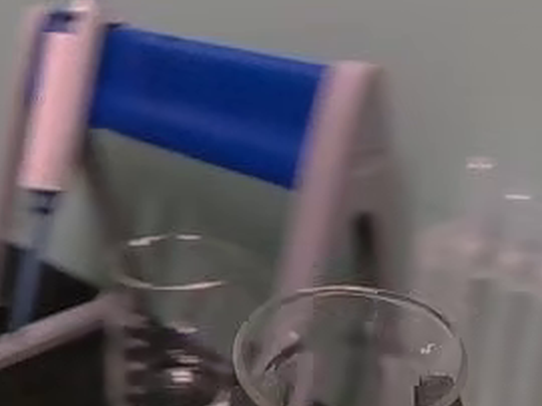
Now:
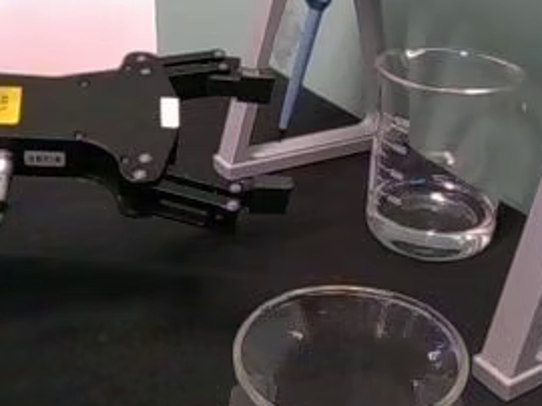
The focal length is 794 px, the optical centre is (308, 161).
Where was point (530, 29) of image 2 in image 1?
[249, 209]
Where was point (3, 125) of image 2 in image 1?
out of view
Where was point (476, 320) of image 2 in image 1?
out of view
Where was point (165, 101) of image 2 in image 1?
out of view
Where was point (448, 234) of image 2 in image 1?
out of view
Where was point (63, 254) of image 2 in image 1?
out of view
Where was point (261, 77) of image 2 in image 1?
out of view
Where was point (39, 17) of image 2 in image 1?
out of view
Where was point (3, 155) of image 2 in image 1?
out of view
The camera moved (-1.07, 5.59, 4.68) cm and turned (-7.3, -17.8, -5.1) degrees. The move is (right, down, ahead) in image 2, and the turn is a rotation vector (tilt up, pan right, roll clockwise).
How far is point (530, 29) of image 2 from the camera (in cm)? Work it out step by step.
In image 1: (249, 209)
Lens distortion: small
Corrected for the turn = (249, 209) rotated by (7.3, 17.8, 5.1) degrees = (500, 113)
Parallax in y = 113 - 29 = 84 px
Pixels from centre = 113 - 161 = -48 px
Depth = (focal length · move down - pixels from centre · move ahead) / parallax = (794 · 5.59 - (-48) · 4.68) / 84 = (4438.46 - (-224.64)) / 84 = 4663.1 / 84 = 55.5 cm
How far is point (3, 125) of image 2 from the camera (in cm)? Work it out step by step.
In image 1: out of view, so can't triangulate
Estimated depth ≈ 34.7 cm
